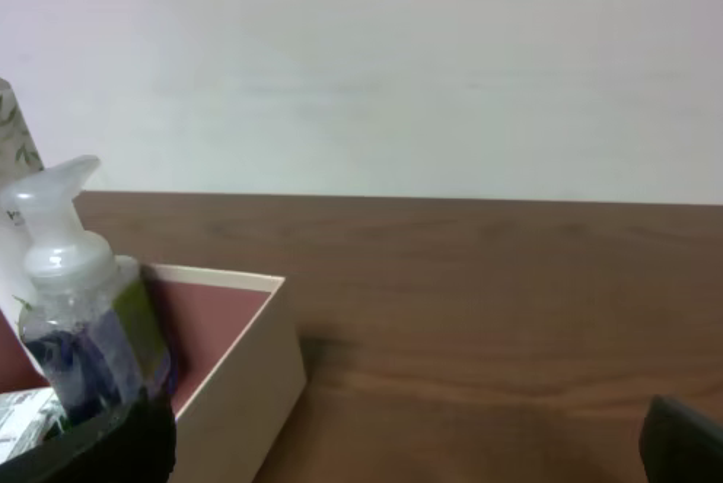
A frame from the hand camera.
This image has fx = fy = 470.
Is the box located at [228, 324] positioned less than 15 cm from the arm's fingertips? no
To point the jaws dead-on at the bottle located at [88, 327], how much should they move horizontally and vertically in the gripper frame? It's 17.5 cm left and 7.0 cm down in the gripper's frame.
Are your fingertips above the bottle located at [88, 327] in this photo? No.
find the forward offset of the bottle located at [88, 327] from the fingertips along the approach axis Around 14.4 cm to go.
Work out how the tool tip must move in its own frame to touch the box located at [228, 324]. The fingertips will meet the box located at [228, 324] after a gripper-frame move of 12.3 cm left, 10.3 cm down and 20.0 cm forward.
